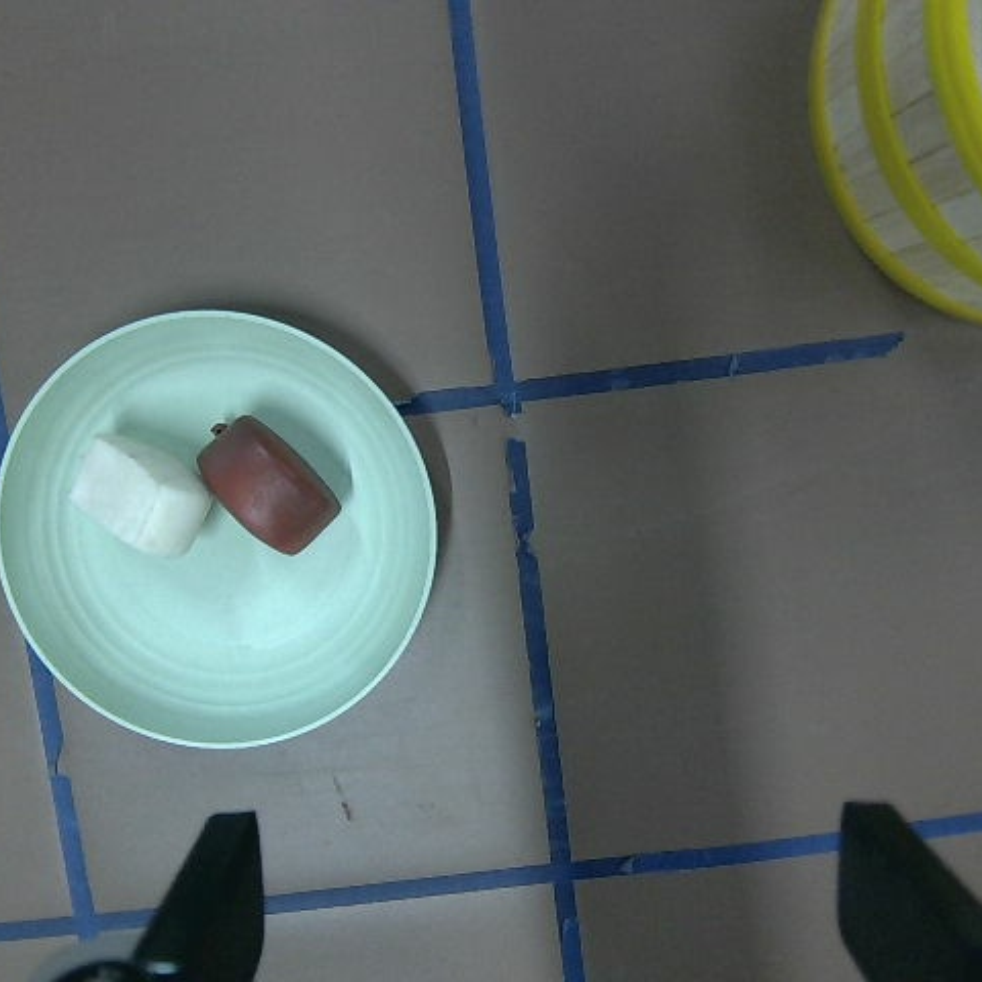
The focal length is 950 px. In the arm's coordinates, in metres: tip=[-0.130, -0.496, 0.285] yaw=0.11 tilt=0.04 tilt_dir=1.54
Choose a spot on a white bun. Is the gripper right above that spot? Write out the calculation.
White bun: pixel (138, 492)
Going straight down, the gripper lands at: (497, 566)
Offset right in the image ≈ -0.154 m
Offset up in the image ≈ 0.043 m
Image right, in the arm's axes = (cos(yaw), sin(yaw)) = (cos(0.11), sin(0.11)) = (0.994, 0.110)
Image up, in the arm's axes = (-sin(yaw), cos(yaw)) = (-0.110, 0.994)
Move = offset right × image right + offset up × image up = -0.154 × (0.994, 0.110) + 0.043 × (-0.110, 0.994) = (-0.158, 0.026) m
New position = tip + move = (-0.130, -0.496) + (-0.158, 0.026) = (-0.288, -0.470) m
Distance to move = √((-0.158)² + 0.026²) = 0.160 m
Lined up (within 0.02 m)? 0.160 ≥ 0.02, so no
